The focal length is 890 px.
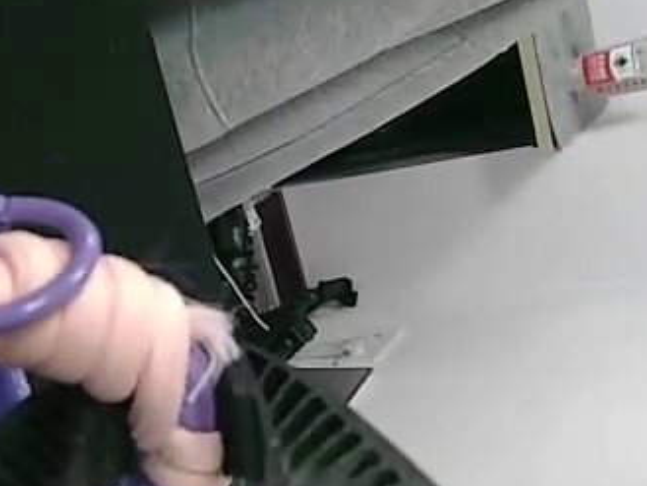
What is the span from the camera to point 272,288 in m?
2.008

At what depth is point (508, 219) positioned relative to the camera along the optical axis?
1762mm

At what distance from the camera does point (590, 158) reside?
1.745 metres

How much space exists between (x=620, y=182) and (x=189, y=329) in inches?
66.10

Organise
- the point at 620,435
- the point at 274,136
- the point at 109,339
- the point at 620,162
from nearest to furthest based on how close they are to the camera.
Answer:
1. the point at 109,339
2. the point at 274,136
3. the point at 620,435
4. the point at 620,162

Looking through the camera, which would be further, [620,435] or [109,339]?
[620,435]

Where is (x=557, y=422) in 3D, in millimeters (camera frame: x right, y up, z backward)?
(324, -250, -1274)

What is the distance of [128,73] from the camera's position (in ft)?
1.662

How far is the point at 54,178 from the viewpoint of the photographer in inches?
17.17

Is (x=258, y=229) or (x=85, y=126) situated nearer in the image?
(x=85, y=126)

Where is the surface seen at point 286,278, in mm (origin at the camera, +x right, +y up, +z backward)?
(-85, -80, -2013)

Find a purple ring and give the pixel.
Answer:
(8,268)

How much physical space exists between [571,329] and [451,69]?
0.911 meters

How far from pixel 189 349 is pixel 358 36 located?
0.585 m

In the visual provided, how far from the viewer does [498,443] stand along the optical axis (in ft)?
4.161

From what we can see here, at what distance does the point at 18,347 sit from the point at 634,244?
1.631 meters

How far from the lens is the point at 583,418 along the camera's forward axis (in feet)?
4.156

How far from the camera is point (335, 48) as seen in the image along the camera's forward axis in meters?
0.687

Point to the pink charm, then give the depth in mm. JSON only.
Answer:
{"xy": [118, 327], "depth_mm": 114}
